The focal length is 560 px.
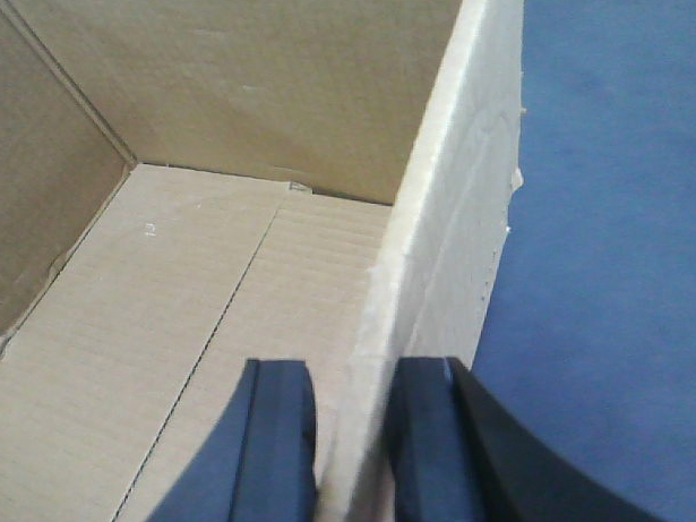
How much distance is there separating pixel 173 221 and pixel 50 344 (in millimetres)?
109

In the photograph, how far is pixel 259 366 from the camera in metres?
0.101

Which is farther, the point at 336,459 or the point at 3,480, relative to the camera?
the point at 3,480

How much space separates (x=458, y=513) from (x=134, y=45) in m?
0.321

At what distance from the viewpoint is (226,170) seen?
40.4cm

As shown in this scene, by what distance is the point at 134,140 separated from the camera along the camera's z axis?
0.407 metres

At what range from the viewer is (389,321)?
0.317ft

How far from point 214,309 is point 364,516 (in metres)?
0.258

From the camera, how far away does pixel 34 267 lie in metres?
0.375

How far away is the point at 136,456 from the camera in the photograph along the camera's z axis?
0.301 m

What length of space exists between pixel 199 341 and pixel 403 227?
255 millimetres

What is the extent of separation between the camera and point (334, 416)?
27.8cm

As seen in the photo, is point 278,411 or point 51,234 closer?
point 278,411

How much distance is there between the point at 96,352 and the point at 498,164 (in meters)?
0.265

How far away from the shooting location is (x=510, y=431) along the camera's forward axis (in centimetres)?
8.3

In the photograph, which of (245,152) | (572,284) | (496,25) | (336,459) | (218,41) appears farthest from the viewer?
(572,284)

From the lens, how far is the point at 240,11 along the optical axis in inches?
10.40

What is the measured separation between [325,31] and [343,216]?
12.8 cm

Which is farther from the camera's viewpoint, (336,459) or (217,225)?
(217,225)

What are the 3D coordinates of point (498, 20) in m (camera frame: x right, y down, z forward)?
(0.042, -0.068, 0.158)

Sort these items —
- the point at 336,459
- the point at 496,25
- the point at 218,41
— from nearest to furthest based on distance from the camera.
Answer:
the point at 336,459, the point at 496,25, the point at 218,41

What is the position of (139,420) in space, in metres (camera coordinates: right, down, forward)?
(-0.114, 0.087, 0.312)

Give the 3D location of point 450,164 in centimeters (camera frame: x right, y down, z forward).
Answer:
(2.2, -2.1, 12.0)
